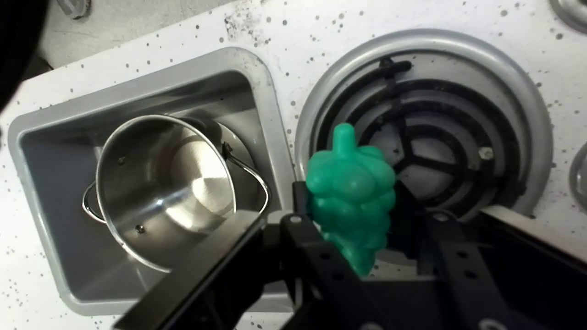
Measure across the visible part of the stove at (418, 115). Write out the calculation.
True size ≈ 13.1 cm
Edges: (314, 89), (552, 150)
Size in the image = sqrt((552 - 314)^2 + (150 - 89)^2) = 246 px
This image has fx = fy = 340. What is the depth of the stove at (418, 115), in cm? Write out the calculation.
Depth = focal length * true size / size in the image = 340 * 13.1 / 246 = 18.1 cm
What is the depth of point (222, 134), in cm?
28.0
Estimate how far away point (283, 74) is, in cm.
22.0
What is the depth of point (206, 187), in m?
0.308
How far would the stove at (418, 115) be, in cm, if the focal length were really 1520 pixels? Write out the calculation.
Depth = focal length * true size / size in the image = 1520 * 13.1 / 246 = 80.9 cm
